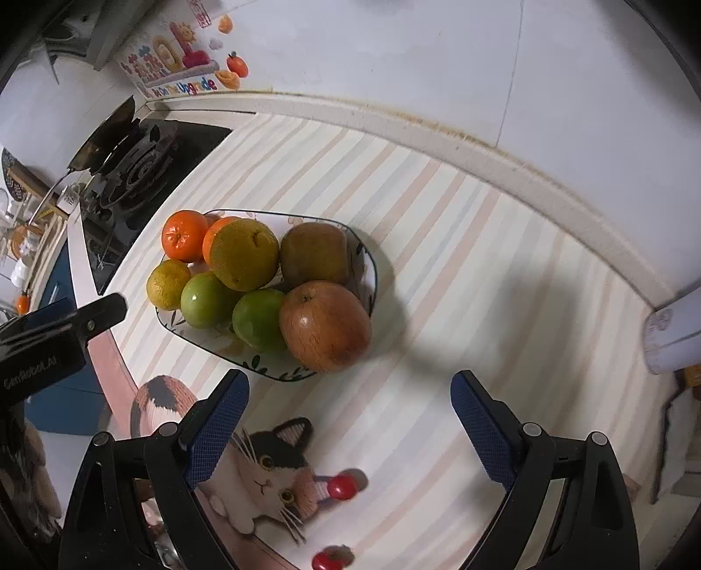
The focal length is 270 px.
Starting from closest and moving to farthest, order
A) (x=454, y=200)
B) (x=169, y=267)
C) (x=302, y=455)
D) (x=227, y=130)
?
(x=302, y=455) < (x=169, y=267) < (x=454, y=200) < (x=227, y=130)

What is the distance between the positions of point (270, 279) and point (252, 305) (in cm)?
2.7

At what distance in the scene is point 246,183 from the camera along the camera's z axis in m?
0.34

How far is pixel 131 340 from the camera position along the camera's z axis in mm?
294

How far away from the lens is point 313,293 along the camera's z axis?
17.5 centimetres

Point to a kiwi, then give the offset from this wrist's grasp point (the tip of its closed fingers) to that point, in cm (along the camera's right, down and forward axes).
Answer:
(313, 253), offset (-2.7, -7.1, 7.3)

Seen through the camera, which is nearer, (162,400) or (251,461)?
(251,461)

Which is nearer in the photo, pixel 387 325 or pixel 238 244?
pixel 238 244

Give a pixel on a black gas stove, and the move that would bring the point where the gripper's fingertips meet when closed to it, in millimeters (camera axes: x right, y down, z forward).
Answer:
(140, 166), offset (-472, -335, 293)

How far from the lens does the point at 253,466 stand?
217 millimetres

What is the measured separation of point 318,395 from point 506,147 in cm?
31.8

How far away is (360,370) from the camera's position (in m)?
0.23

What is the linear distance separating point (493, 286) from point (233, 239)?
23.3 centimetres

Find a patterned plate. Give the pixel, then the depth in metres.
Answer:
(366,262), 0.234 metres

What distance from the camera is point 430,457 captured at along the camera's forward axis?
19.6 cm

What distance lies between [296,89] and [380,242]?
297 millimetres

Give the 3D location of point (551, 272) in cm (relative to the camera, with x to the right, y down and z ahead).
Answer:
(21.3, -2.7, 22.5)

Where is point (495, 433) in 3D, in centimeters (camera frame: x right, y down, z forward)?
(4.8, 4.4, 7.1)

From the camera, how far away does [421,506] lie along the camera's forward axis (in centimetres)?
18.1

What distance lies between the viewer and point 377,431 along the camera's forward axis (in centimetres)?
21.2

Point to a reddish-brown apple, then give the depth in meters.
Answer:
(325, 324), 0.167 meters
